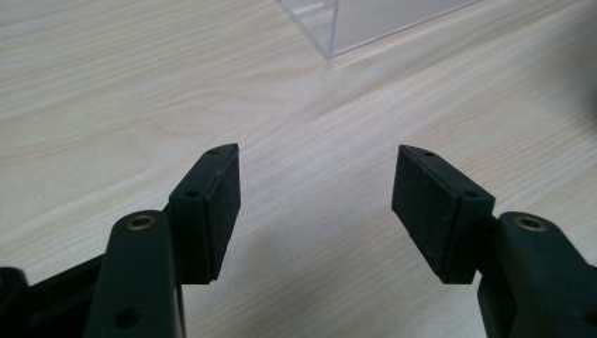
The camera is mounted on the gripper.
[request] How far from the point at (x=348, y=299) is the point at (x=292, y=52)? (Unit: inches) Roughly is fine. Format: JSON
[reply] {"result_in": 5}
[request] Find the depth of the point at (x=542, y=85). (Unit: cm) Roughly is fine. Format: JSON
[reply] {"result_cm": 16}
